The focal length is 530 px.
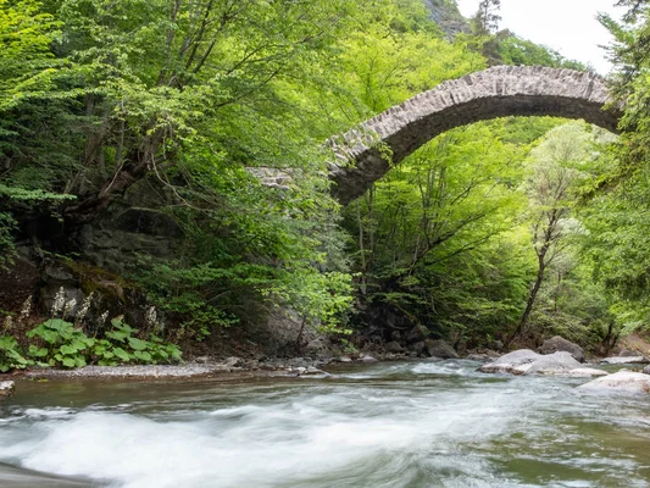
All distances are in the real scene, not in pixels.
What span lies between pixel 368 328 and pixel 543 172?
5950 millimetres

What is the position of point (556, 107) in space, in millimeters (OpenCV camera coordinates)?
(4534, -2660, 10339)

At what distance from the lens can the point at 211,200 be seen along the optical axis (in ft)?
20.9

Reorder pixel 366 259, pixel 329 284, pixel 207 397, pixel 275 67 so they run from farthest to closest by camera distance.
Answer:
pixel 366 259 > pixel 329 284 > pixel 275 67 > pixel 207 397

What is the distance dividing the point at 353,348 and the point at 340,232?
96.6 inches

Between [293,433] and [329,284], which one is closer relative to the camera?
[293,433]

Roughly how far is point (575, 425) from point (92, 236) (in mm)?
6476

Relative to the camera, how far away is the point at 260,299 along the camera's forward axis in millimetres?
7718

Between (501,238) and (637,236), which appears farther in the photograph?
(501,238)

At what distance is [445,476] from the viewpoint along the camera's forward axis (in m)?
2.42

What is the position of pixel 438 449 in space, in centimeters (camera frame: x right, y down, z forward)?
(64, 115, 298)

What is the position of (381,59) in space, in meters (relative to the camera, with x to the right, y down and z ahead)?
(1.13, -3.72, 10.69)

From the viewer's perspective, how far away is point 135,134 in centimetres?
659

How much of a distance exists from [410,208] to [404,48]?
334 centimetres

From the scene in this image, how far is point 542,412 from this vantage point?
168 inches

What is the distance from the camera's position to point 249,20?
5.66 metres

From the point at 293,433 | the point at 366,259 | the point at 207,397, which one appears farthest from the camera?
the point at 366,259

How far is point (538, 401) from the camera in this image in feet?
16.3

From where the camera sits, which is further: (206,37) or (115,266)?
(115,266)

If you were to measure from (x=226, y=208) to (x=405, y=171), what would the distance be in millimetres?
6058

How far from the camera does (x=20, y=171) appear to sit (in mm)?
5729

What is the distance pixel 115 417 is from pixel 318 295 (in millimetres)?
3441

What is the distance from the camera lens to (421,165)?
446 inches
